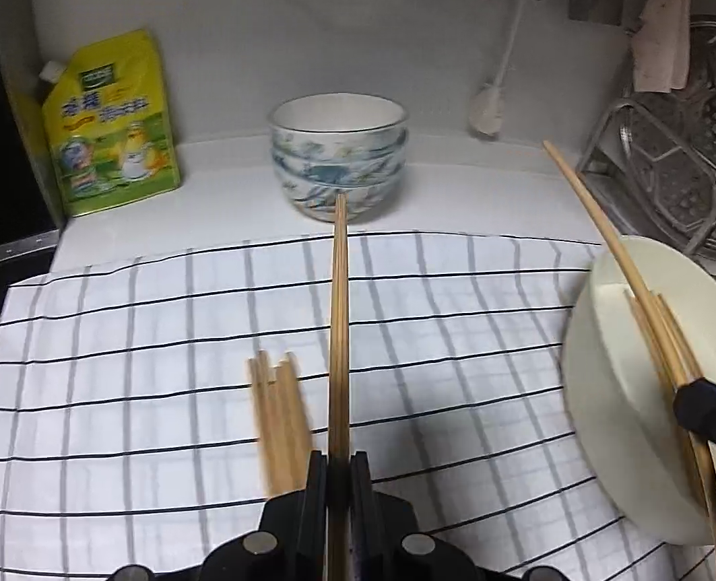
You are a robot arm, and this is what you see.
the checked white cloth at 135,380 depth value - 25.0 centimetres
point-to-point distance the spot at pixel 501,400–the checked white cloth at 135,380 - 26.3 centimetres
depth margin the spot at pixel 416,198 over the spot at pixel 20,281 - 13.8 centimetres
distant one of the spot at pixel 108,209, the spot at pixel 6,356 - the spot at pixel 108,209
depth of the spot at pixel 484,150 - 49.9 centimetres
